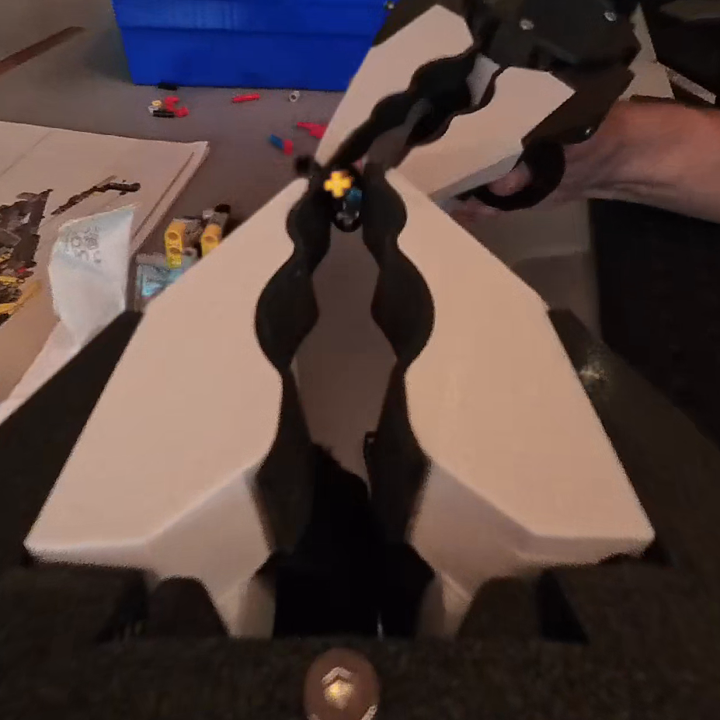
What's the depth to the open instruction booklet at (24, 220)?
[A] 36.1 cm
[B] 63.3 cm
A
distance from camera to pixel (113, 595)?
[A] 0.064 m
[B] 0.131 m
A
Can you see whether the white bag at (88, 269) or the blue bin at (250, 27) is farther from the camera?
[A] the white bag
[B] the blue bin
B
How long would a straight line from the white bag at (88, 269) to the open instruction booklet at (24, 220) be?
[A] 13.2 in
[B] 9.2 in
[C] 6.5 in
C
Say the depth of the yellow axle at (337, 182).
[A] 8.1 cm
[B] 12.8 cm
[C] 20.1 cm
B
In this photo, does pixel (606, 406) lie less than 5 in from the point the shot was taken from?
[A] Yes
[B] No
A
